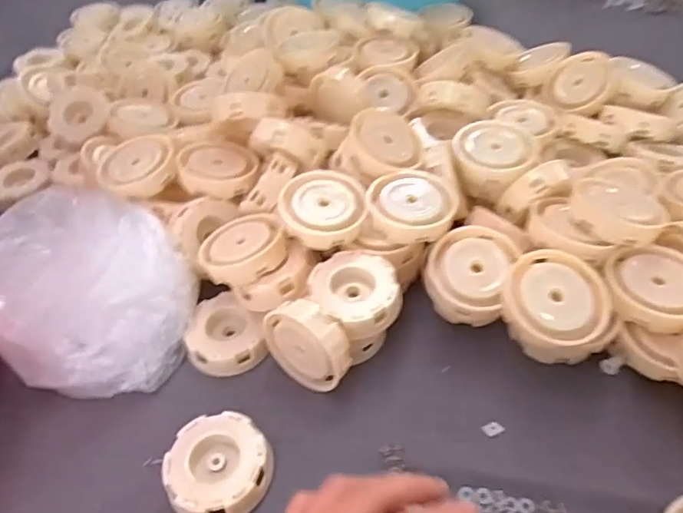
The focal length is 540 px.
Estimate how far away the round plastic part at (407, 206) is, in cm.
42.8
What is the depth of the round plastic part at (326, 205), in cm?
42.1
